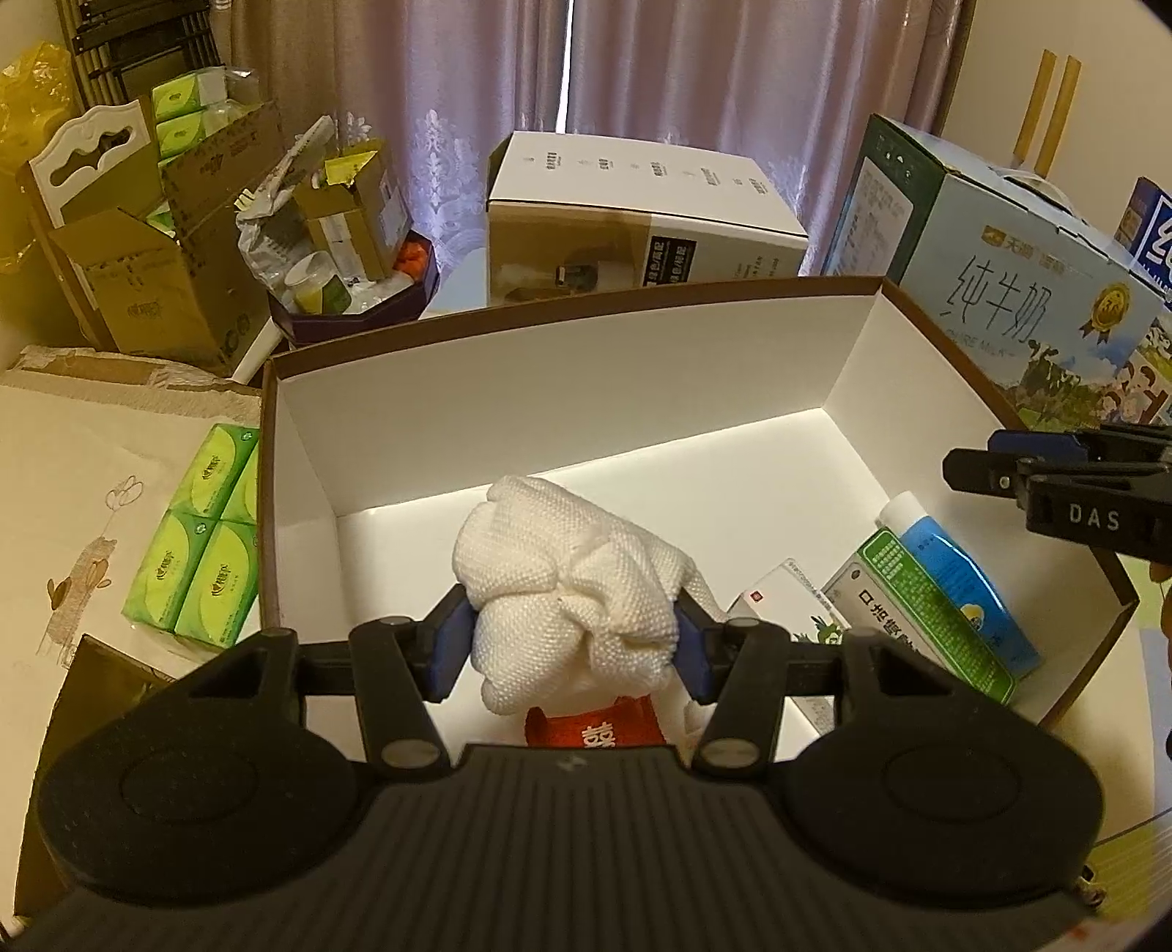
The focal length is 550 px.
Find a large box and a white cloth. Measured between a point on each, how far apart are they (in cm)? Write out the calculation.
Large box: at (584, 213), depth ≈ 26.6 cm
White cloth: at (571, 589), depth ≈ 13.1 cm
Gap across the image ≈ 16.3 cm
Depth gap = 26.6 - 13.1 = 13.5 cm
Straight-line distance = √(gap across the image² + depth gap²) = √(16.3² + 13.5²) = 21.2 cm
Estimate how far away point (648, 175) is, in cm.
29.8
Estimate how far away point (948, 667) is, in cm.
19.3
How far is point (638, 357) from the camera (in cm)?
26.9
